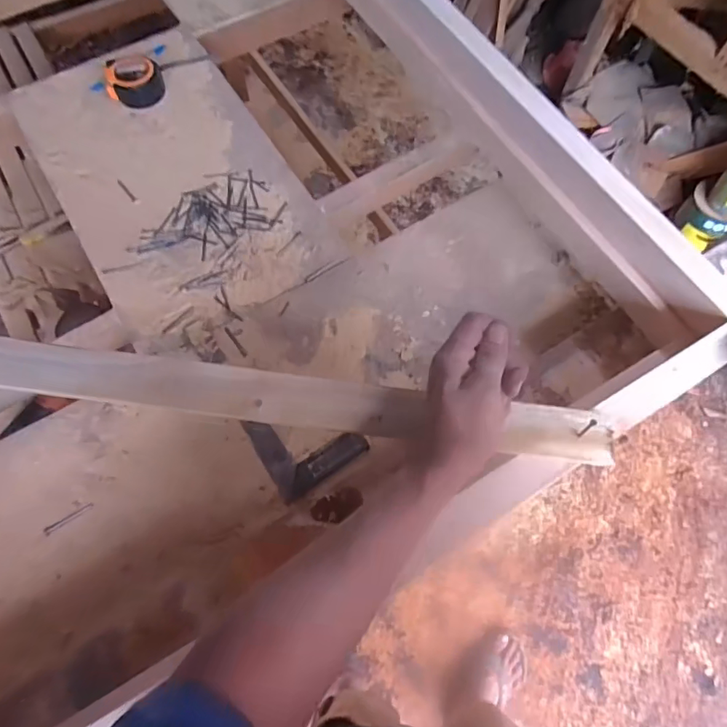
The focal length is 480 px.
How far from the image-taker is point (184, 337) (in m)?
0.598

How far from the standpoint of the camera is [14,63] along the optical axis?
1326mm

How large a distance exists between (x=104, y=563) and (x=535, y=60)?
221.2 cm

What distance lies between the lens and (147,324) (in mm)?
603

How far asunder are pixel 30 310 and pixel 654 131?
1877 millimetres

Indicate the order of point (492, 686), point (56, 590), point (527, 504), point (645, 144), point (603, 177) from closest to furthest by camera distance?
point (56, 590), point (603, 177), point (492, 686), point (527, 504), point (645, 144)

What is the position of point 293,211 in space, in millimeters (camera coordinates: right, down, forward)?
(-98, -212, 677)

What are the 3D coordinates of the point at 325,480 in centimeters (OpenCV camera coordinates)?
(-4.1, 12.7, 52.2)

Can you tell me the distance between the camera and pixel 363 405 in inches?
16.56

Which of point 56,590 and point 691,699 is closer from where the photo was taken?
point 56,590

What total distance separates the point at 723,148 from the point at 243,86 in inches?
62.69

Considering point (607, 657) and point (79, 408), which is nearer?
point (79, 408)

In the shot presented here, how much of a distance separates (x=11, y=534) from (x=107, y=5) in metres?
1.727

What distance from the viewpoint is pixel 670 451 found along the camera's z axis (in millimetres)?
1361

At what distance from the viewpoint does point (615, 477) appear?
1.318 metres

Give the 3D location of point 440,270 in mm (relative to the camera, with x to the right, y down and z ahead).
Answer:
(101, -122, 639)

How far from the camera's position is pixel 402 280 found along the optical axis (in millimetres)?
633

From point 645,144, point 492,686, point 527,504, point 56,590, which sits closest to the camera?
point 56,590

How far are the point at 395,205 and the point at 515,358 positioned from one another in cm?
140.3

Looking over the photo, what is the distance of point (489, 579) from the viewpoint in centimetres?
124.5

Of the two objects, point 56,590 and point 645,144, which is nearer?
point 56,590

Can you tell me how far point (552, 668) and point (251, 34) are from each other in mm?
1498

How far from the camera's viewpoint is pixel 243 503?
0.523 meters
